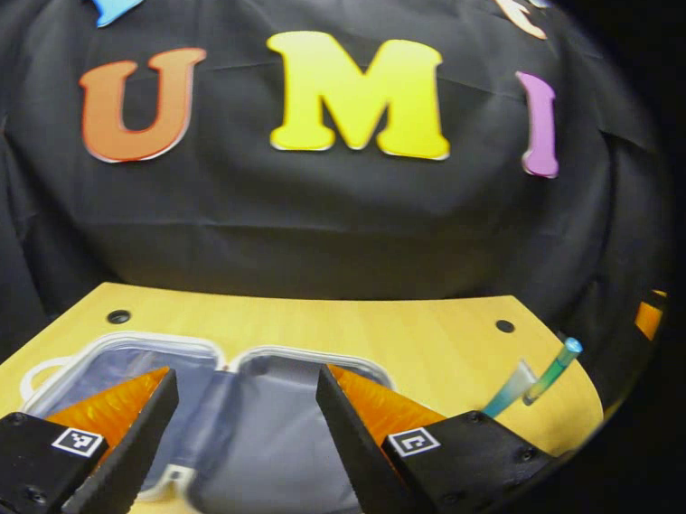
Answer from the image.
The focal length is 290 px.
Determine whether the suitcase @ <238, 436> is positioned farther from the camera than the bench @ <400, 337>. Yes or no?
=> no
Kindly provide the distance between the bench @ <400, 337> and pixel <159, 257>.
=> approx. 0.52 meters
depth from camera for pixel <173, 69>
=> approx. 0.37 meters
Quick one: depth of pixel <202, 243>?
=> approx. 0.52 meters
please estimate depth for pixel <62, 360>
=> approx. 0.23 meters
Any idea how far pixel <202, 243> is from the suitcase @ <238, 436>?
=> approx. 0.41 meters
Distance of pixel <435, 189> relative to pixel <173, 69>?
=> approx. 0.58 meters
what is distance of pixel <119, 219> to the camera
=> approx. 0.46 meters
